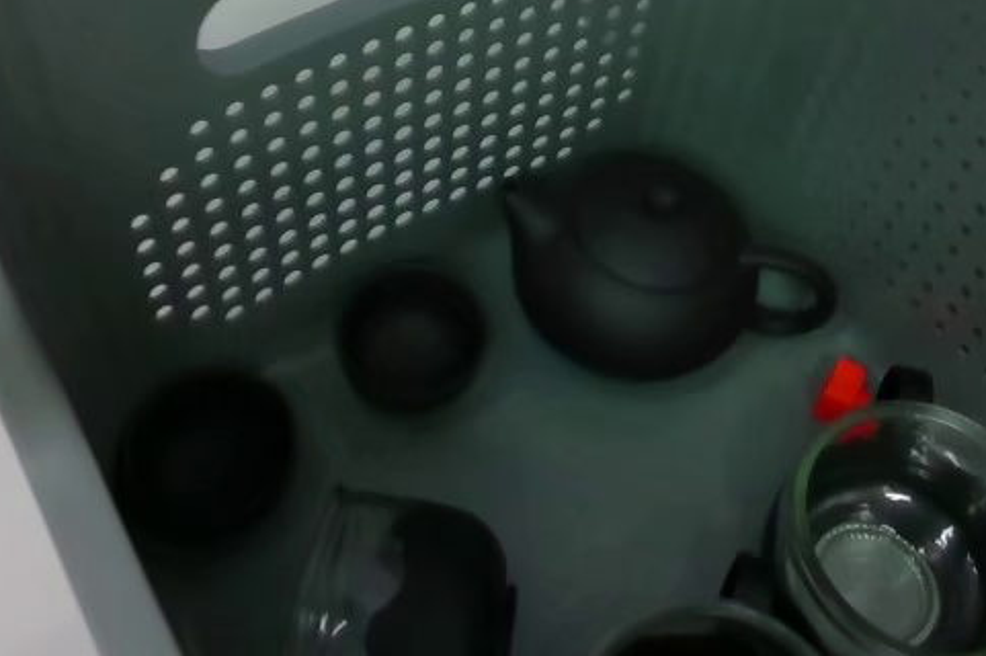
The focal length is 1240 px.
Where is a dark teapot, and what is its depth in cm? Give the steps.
Pixel: (636, 265)
Endpoints: (632, 152), (698, 365)
Span in pixels = sqrt((698 - 632)**2 + (365 - 152)**2) = 223 px
Physical span ~ 6.9 cm
Distance from the camera = focal length * physical span / span in pixels = 1240 * 6.9 / 223 = 38.4 cm
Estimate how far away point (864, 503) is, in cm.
37.6
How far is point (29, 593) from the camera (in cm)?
34.4
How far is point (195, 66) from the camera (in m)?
0.285
